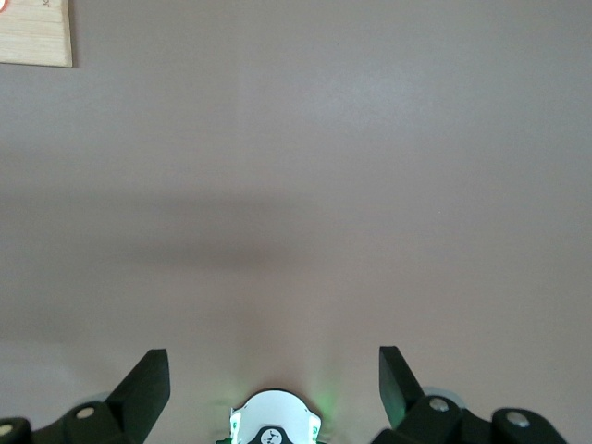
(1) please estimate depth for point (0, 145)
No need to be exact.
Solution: 630mm.
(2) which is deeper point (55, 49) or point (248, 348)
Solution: Point (248, 348).
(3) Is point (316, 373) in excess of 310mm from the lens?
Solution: Yep.
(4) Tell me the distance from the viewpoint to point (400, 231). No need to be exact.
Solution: 654mm.
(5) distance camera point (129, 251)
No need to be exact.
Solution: 674mm.
